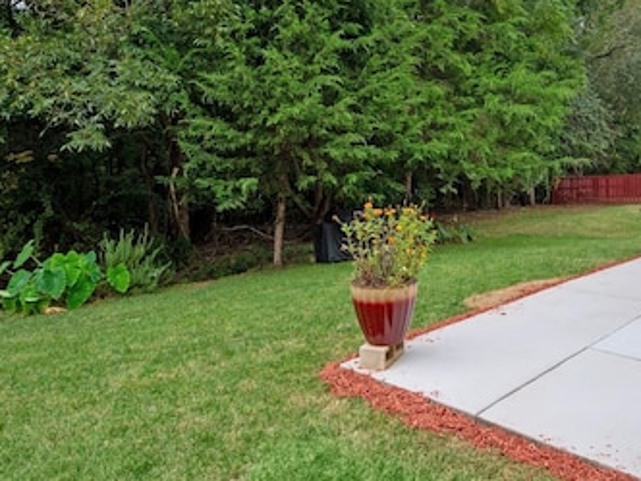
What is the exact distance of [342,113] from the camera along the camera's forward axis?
26.0 feet

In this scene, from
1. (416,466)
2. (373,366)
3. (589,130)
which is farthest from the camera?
(589,130)

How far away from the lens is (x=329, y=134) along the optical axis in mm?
8191

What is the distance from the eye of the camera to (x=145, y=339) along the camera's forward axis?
207 inches

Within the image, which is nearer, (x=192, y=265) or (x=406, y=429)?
(x=406, y=429)

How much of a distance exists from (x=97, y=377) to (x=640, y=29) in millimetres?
19684

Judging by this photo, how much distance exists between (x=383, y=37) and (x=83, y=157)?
690 cm

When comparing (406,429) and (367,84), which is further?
(367,84)

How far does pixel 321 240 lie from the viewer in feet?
32.3

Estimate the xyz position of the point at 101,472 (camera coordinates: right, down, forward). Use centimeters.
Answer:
(-100, 108, 294)

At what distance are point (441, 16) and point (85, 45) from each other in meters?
5.45

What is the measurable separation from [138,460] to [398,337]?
1708 millimetres

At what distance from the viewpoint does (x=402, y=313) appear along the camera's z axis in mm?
3812

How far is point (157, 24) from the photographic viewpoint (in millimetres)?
8579

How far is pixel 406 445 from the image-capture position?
9.30ft

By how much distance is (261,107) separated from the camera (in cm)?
808

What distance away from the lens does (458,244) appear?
10.9 meters

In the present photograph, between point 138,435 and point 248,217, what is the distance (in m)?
11.7

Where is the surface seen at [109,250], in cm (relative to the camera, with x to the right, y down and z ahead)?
(-303, 11, 892)

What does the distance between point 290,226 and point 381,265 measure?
10.5 meters

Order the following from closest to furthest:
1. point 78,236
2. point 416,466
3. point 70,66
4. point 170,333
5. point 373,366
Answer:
point 416,466, point 373,366, point 170,333, point 70,66, point 78,236

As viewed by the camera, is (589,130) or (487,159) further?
(589,130)

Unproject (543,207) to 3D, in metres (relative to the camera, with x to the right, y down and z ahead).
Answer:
(8.90, -1.30, 21.54)
